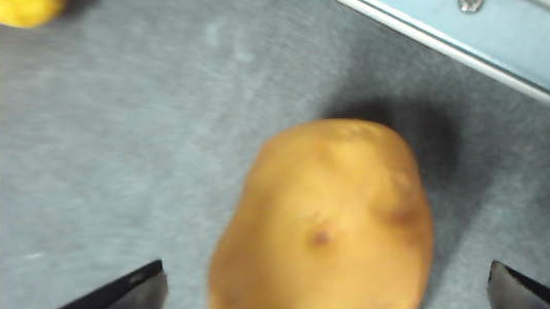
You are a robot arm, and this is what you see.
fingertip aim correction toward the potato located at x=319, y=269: left by 0 centimeters and up by 1 centimeter
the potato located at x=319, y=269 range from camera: 12 centimeters
